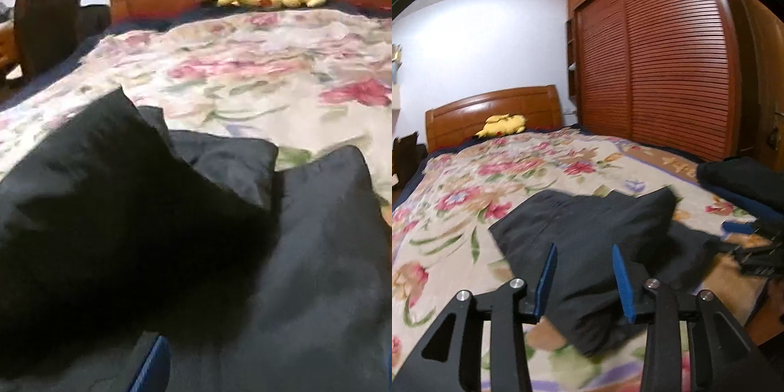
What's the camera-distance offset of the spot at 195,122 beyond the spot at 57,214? Approx. 475 millimeters.
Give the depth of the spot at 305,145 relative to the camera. Approx. 506 millimeters.
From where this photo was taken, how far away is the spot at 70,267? Approx. 187 millimeters.
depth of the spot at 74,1 Approx. 1601 millimeters.
